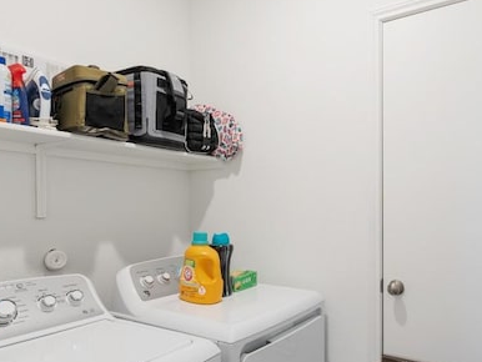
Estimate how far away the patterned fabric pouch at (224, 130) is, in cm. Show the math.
Edges: (205, 104), (228, 159)
True size ≈ 31.8 cm
Size in the image = sqrt((228 - 205)^2 + (159 - 104)^2) = 60 px
Focal length ≈ 370 px
Depth = focal length * true size / size in the image = 370 * 31.8 / 60 = 196.1 cm
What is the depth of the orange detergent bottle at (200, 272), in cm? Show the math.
Edges: (200, 231), (200, 304)
True size ≈ 30.7 cm
Size in the image = 304 - 231 = 73 px
Depth = focal length * true size / size in the image = 370 * 30.7 / 73 = 155.6 cm
